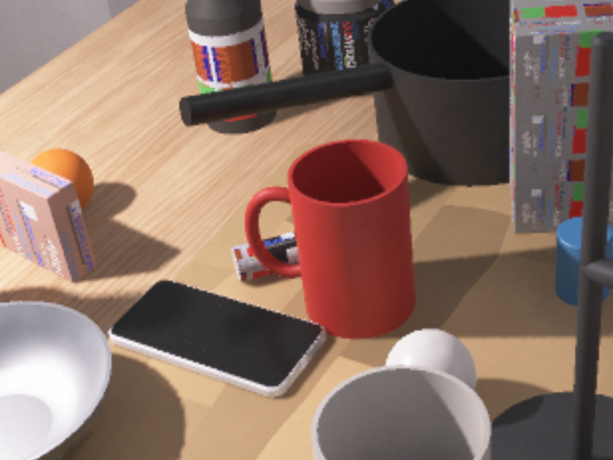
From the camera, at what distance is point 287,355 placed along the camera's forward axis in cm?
71.5

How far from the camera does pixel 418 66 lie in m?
0.97

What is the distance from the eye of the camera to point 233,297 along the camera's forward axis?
30.82 inches

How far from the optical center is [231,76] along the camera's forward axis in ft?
3.06

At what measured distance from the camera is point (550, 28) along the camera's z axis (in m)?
0.71

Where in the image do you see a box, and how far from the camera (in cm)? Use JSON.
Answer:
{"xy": [564, 94], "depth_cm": 73.4}

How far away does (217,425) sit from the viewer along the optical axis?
68.2 cm

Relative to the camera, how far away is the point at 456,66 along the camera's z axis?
3.211 ft
